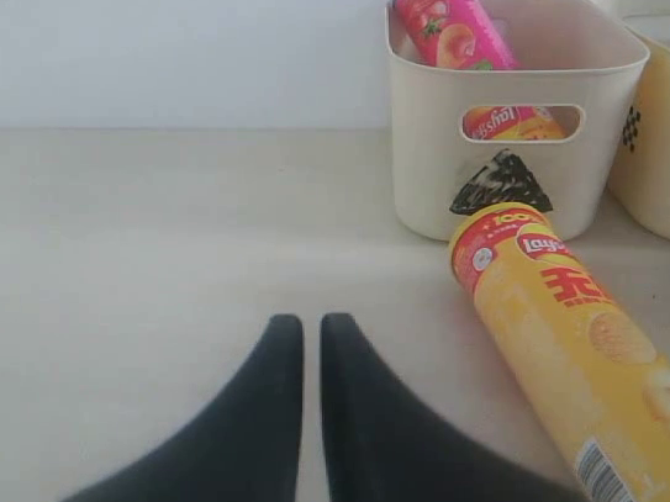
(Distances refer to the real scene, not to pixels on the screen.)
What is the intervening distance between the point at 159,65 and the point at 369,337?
1.366 ft

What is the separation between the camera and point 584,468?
0.912 feet

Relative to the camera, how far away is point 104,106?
0.675 meters

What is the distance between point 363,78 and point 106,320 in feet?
1.232

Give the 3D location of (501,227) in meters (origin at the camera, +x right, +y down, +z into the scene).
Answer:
(0.103, -0.015, 0.380)

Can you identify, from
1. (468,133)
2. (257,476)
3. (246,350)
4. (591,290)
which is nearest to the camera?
(257,476)

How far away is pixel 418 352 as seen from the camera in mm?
375

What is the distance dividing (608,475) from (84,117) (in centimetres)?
63.0

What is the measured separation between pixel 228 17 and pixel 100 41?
0.468 feet

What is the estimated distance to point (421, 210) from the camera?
461 millimetres

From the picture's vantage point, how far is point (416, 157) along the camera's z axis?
43.9 centimetres

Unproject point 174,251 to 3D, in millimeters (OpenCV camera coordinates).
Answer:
(-125, 0, 472)

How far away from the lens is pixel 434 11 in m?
0.490

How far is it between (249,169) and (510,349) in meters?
0.341

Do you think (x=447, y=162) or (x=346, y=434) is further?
(x=447, y=162)

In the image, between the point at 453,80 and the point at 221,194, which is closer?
the point at 453,80

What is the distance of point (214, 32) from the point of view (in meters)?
0.616

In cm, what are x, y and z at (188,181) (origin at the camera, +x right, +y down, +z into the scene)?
(-14.1, -6.6, 57.7)

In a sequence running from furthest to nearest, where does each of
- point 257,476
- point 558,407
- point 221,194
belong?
point 221,194
point 558,407
point 257,476

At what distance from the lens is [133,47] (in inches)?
24.83

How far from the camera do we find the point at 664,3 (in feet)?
1.855

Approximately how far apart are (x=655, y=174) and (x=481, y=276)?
6.97 inches
